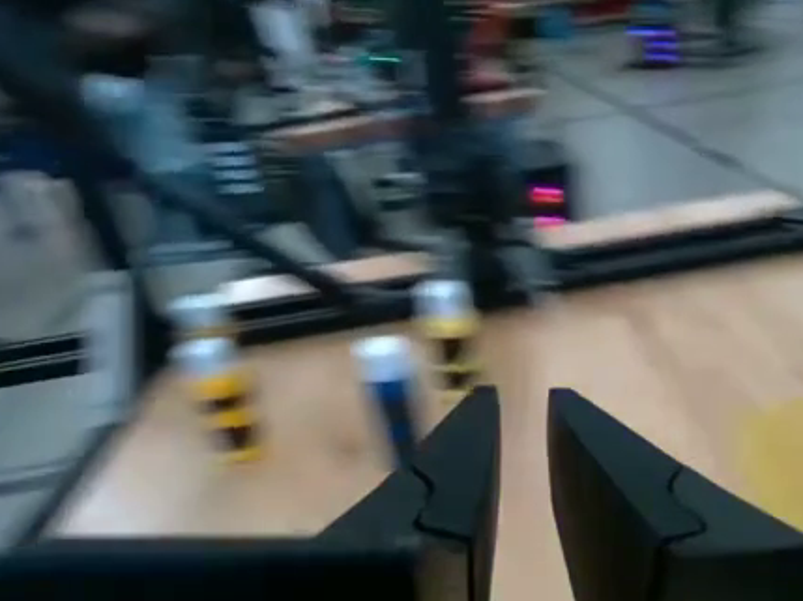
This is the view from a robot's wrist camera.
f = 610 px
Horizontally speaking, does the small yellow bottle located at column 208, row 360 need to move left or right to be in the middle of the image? right
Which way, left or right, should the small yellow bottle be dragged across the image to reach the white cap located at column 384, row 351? right
